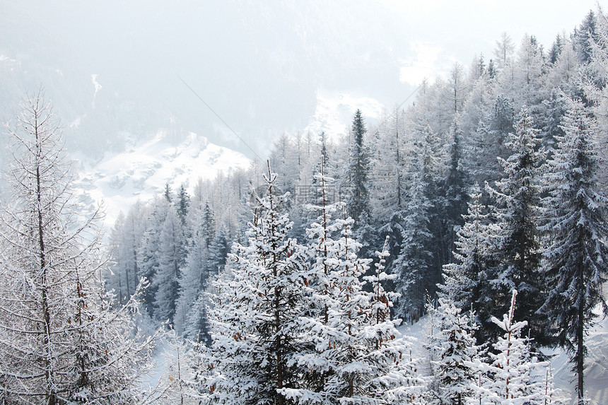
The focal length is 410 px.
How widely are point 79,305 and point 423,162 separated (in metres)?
28.7

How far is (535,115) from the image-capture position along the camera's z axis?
34.7 meters

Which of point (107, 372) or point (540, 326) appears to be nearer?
point (107, 372)

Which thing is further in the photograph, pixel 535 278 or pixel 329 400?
pixel 535 278

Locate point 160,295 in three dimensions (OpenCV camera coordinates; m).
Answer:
(-18.92, 12.24, 54.41)

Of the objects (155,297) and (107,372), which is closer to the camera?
(107,372)

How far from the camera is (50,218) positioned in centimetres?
911

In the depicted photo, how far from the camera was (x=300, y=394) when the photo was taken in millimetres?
7961

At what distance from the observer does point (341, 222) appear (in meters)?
8.62

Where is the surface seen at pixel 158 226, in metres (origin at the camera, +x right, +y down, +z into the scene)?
(-23.98, 3.95, 67.62)

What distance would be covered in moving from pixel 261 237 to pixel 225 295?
6.46 ft

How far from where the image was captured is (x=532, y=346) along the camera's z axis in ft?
55.8

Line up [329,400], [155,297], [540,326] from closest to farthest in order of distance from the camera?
1. [329,400]
2. [540,326]
3. [155,297]

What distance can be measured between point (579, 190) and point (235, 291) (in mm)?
14491

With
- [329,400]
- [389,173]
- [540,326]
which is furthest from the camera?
[389,173]

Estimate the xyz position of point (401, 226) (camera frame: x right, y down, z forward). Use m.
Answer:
(7.81, 1.93, 33.06)

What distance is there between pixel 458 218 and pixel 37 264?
98.2ft

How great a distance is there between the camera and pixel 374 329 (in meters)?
7.72

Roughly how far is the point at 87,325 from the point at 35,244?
2.13 m

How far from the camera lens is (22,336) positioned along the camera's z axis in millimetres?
8969

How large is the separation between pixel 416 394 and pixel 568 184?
1272 centimetres

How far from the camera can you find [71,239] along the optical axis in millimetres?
9195

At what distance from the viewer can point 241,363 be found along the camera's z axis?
8.89 metres
